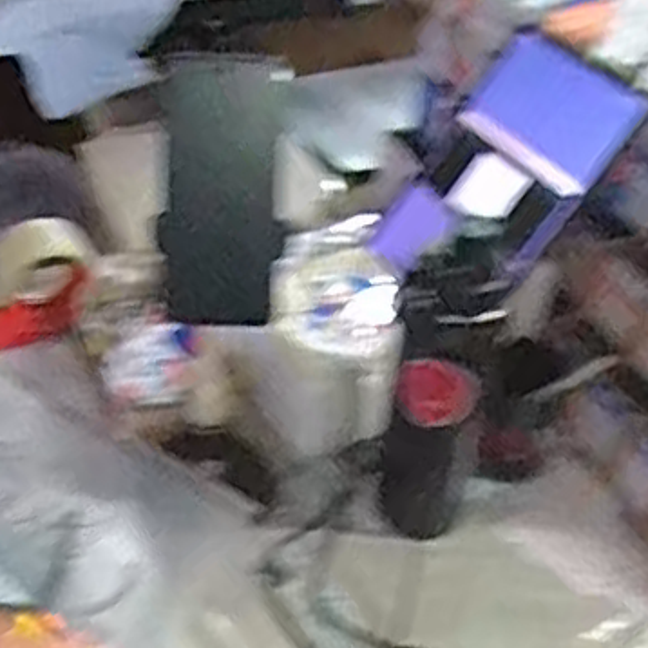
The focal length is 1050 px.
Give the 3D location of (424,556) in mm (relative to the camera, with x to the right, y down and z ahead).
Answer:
(79, 183, 836)

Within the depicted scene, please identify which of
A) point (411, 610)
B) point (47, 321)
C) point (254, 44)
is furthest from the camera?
point (254, 44)

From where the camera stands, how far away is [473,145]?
37.74 inches

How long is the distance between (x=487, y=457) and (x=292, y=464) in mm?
166

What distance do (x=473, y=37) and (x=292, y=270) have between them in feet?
0.975

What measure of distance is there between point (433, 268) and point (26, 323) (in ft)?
1.580

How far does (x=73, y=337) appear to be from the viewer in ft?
3.370

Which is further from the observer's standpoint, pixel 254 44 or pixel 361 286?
pixel 254 44

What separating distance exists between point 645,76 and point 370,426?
35.9 cm

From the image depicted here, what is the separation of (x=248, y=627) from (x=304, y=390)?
0.197 metres

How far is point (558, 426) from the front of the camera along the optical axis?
0.895m

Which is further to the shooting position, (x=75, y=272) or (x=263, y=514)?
(x=75, y=272)

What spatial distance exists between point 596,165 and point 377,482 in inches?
12.36

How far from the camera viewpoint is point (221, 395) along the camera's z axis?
864 millimetres

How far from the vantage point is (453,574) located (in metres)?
0.828

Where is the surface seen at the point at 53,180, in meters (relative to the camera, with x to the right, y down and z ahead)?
(-0.384, -0.204, 1.463)

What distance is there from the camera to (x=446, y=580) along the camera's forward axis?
82.3cm

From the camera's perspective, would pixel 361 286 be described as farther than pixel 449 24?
No

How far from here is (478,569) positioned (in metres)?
0.839

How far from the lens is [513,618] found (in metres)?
0.809

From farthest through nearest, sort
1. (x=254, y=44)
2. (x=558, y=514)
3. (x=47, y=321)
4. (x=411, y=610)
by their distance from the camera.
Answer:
(x=254, y=44)
(x=47, y=321)
(x=558, y=514)
(x=411, y=610)

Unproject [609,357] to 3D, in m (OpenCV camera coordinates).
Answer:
(0.234, 0.027, 0.881)

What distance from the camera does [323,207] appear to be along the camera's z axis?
1.279 metres
